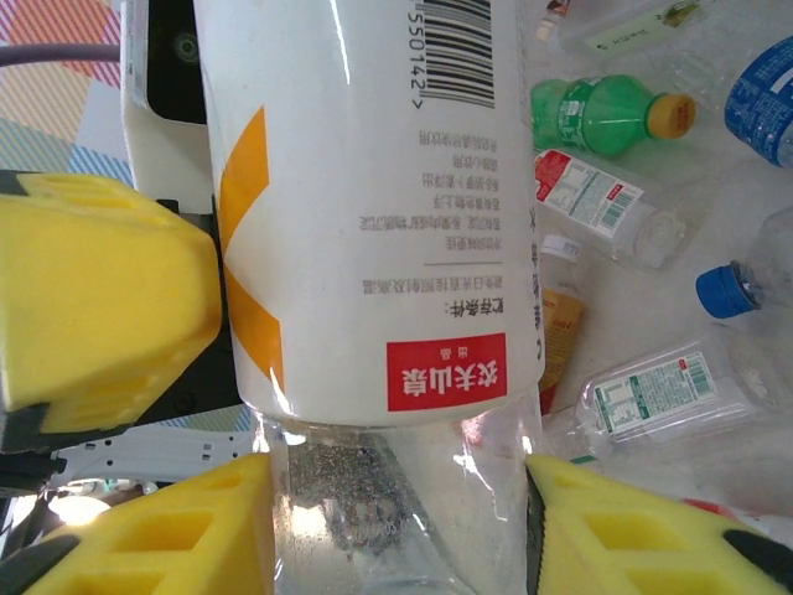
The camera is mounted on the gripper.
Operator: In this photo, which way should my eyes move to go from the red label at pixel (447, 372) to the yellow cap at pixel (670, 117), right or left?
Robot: Right
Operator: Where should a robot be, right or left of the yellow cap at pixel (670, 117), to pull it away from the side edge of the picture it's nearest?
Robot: Left
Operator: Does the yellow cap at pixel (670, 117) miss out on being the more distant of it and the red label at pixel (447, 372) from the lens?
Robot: No
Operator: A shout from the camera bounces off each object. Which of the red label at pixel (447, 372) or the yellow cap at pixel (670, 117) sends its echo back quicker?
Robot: The red label
